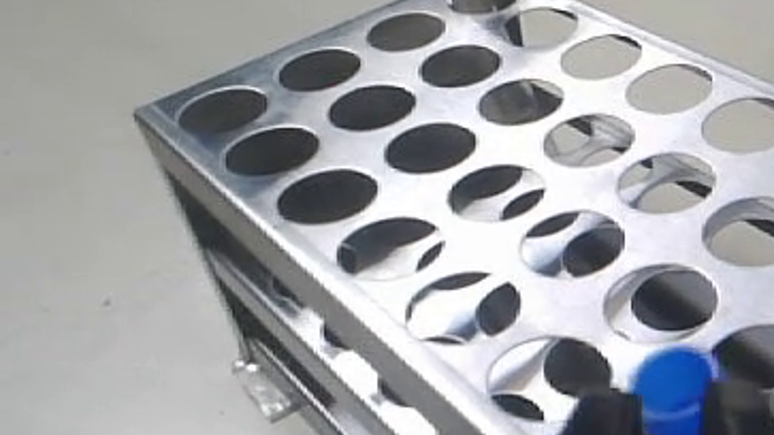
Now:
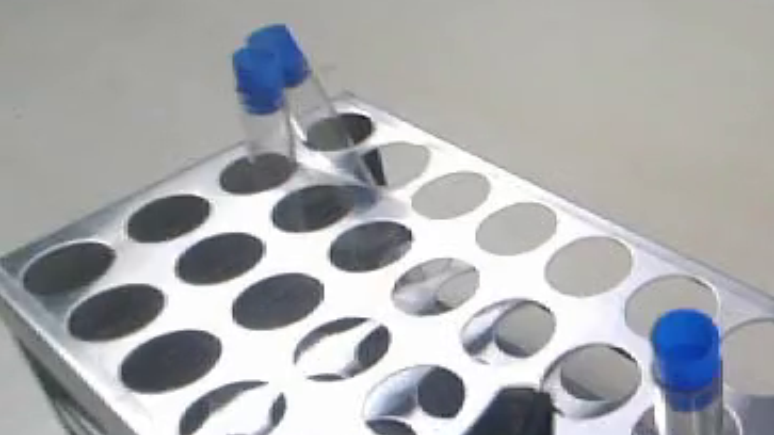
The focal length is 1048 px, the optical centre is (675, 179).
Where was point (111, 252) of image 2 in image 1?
[264, 99]
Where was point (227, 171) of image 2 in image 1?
[376, 29]
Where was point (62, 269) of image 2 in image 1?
[217, 112]
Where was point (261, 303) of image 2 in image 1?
[413, 149]
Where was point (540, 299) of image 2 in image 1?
[698, 154]
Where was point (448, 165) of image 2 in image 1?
[596, 29]
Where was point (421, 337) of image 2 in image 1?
[575, 186]
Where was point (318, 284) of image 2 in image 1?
[469, 134]
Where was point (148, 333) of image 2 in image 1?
[304, 171]
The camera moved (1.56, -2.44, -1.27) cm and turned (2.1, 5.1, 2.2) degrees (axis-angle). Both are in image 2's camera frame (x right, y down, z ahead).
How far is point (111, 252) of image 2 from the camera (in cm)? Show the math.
Same point in image 1: (264, 99)
Lens distortion: small
Without the rotation = (264, 99) rotated by (-2.1, -5.1, -2.2) degrees = (151, 153)
Parallax in y = 153 - 252 = -99 px
Pixels from centre = 153 - 179 = -26 px
Depth = (focal length · move down - pixels from centre · move ahead) / parallax = (1048 · (-2.44) - (-26) · (-1.27)) / (-99) = (-2557.12 - 33.02) / (-99) = -2590.14 / (-99) = 26.2 cm
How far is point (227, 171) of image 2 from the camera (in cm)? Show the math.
Same point in image 1: (376, 29)
Lens distortion: small
Without the rotation = (376, 29) rotated by (-2.1, -5.1, -2.2) degrees = (269, 78)
Parallax in y = 78 - 171 = -93 px
Pixels from centre = 78 - 179 = -101 px
Depth = (focal length · move down - pixels from centre · move ahead) / parallax = (1048 · (-2.44) - (-101) · (-1.27)) / (-93) = (-2557.12 - 128.27) / (-93) = -2685.39 / (-93) = 28.9 cm
